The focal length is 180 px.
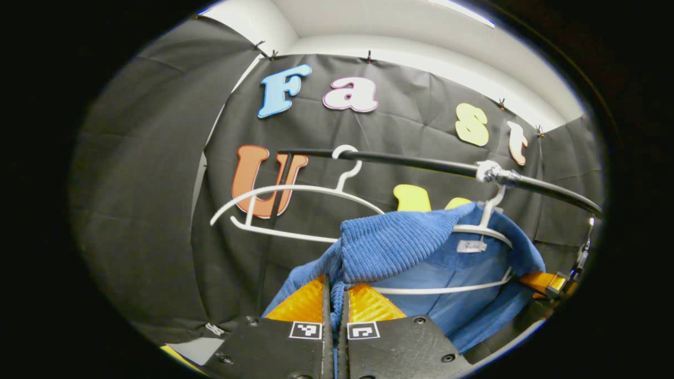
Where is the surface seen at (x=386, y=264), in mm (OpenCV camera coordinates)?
(32, 55, 104)

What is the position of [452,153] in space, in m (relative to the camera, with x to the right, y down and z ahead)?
(0.431, -0.160, 0.558)

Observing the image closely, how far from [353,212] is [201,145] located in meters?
0.677

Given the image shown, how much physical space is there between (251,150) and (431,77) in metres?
0.885

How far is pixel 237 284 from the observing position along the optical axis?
0.619 m

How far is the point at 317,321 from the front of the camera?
2.60 inches

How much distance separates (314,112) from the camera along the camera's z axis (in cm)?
62.9

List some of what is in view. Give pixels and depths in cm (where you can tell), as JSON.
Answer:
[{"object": "white hanger", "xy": [483, 230]}, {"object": "black rail", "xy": [428, 166], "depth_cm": 20.6}]

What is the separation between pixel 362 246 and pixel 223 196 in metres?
0.688

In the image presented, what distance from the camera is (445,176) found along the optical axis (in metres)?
0.559

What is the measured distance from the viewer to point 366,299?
9.1 cm

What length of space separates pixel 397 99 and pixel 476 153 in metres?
0.409

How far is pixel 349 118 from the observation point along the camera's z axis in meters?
0.619

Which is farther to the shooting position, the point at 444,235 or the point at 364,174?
the point at 364,174

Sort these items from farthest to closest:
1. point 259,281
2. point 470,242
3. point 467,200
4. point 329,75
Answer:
1. point 329,75
2. point 467,200
3. point 259,281
4. point 470,242

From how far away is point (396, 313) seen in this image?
0.235 ft

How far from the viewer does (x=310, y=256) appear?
1.880 ft

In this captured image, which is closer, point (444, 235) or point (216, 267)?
point (444, 235)
